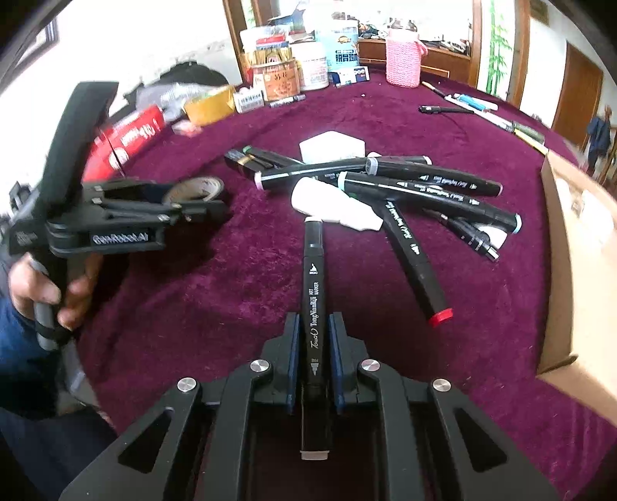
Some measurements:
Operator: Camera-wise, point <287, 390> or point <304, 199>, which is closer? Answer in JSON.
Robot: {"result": "point <287, 390>"}
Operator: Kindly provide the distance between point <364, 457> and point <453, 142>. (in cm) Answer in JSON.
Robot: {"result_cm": 32.8}
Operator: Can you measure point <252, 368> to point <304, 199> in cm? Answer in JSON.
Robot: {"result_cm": 11.7}
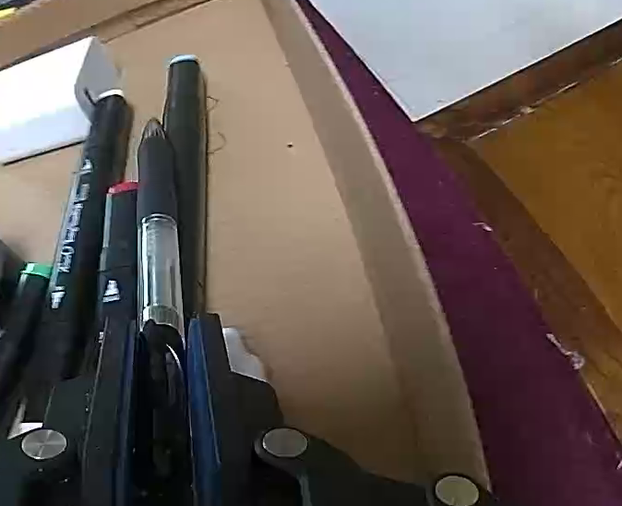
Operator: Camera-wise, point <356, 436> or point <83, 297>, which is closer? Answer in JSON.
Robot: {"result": "point <356, 436>"}
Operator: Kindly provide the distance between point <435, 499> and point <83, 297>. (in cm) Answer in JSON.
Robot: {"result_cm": 12.1}
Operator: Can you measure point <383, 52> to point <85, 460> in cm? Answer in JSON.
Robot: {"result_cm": 144.2}
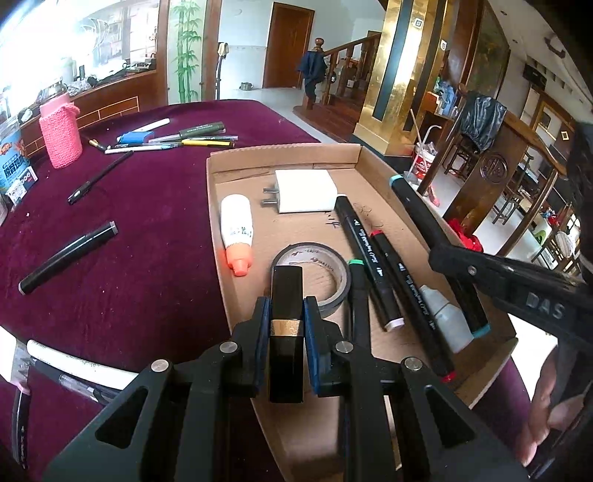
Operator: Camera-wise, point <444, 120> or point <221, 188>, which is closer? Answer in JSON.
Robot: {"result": "point <221, 188>"}
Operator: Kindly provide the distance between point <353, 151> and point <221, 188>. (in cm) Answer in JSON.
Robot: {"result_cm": 18.0}
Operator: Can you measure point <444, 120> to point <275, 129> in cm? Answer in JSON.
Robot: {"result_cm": 221.1}
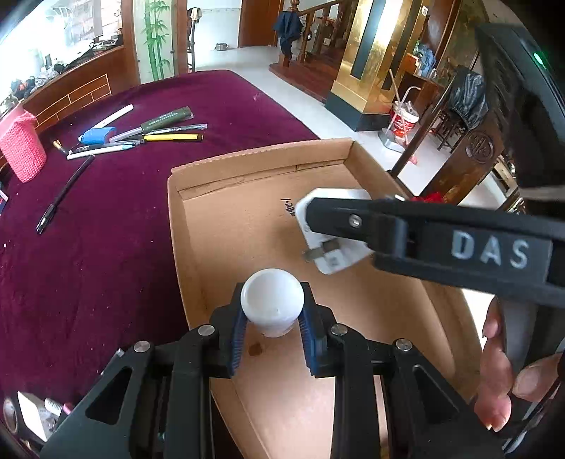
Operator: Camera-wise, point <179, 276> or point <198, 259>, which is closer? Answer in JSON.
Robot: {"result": "point <179, 276>"}
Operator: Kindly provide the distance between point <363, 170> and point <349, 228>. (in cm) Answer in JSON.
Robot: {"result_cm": 17.5}
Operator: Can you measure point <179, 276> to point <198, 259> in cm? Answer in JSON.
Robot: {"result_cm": 4.4}
